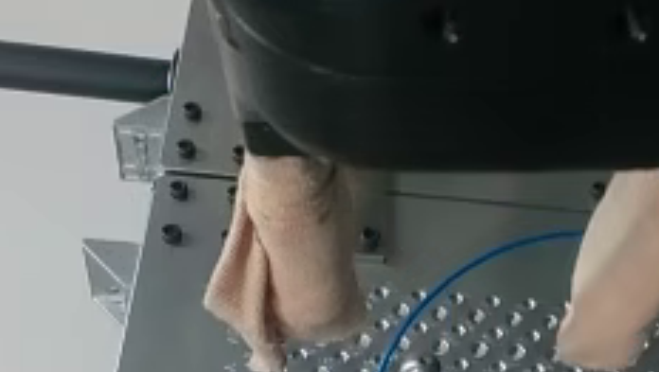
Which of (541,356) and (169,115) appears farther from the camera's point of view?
(169,115)

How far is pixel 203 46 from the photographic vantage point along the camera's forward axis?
0.555 metres

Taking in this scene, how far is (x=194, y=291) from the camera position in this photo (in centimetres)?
43.7

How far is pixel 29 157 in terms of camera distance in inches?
41.27

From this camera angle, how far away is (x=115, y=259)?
46.6cm

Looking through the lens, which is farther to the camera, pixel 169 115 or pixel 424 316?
pixel 169 115

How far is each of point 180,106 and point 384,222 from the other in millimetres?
140

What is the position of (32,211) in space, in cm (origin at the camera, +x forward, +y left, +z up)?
(100.0, 32.6, -3.0)

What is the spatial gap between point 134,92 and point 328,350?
242mm

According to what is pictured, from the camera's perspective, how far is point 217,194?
1.576 ft

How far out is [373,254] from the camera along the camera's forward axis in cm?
45.9

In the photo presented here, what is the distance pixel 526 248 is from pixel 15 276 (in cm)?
64.2

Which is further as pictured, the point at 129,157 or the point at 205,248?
the point at 129,157

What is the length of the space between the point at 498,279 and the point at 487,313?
24mm

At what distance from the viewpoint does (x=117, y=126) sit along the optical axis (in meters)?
0.530

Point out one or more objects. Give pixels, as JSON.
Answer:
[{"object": "thin blue cable", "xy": [489, 254]}]

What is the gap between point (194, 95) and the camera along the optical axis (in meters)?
0.527

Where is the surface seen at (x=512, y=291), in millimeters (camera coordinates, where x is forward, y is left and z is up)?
(455, -98, -56)
